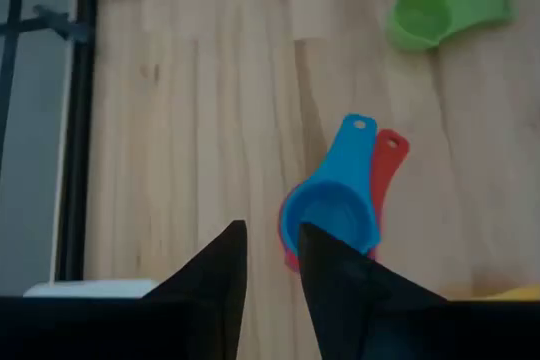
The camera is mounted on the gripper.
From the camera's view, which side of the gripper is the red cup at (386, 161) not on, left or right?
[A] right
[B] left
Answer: [B]
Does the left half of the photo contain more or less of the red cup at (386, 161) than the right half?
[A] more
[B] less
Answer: [B]
